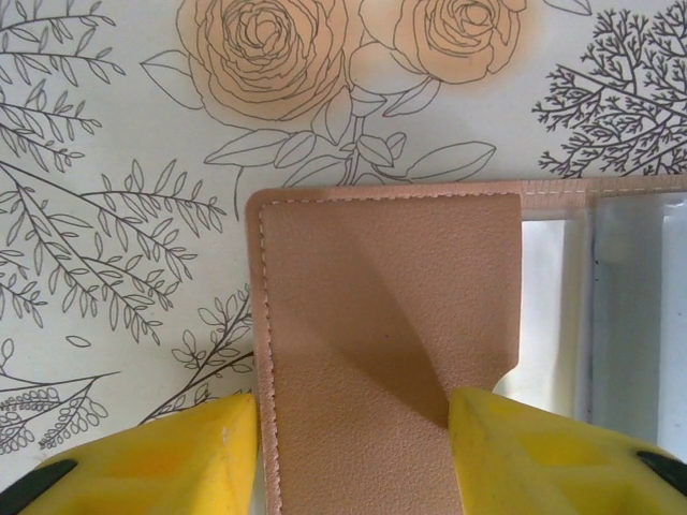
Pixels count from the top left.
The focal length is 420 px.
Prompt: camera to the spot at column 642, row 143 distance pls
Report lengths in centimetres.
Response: Around 9.2 cm.

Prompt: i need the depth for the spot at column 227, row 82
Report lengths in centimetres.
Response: Around 9.2 cm.

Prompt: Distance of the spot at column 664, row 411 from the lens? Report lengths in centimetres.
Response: Around 9.9 cm.

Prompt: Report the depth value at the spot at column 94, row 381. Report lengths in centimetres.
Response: Around 10.1 cm.

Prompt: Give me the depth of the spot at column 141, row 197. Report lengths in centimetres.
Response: Around 9.5 cm.

